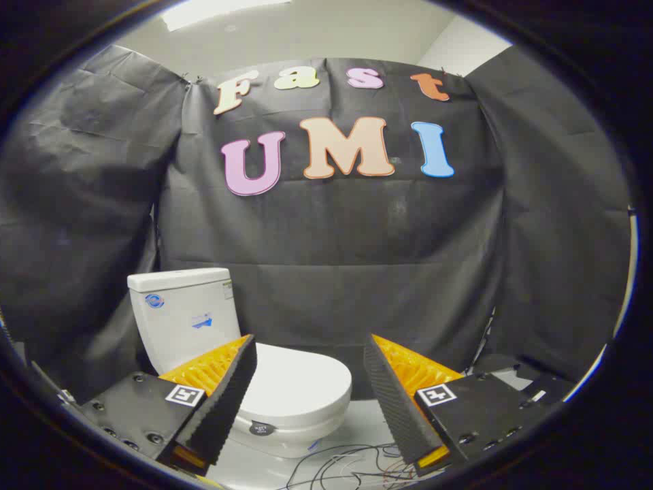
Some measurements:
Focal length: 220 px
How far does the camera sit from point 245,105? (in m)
Approx. 0.799 m.
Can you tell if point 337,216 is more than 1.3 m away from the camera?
No.
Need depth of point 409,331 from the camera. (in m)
Approx. 0.801 m.
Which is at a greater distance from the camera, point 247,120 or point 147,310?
Point 247,120.
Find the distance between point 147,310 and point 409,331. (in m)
Approx. 0.910 m.
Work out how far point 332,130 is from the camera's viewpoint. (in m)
Approx. 0.774 m.
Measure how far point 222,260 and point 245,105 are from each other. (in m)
Approx. 0.834 m.
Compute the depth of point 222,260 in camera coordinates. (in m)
Approx. 0.845 m.
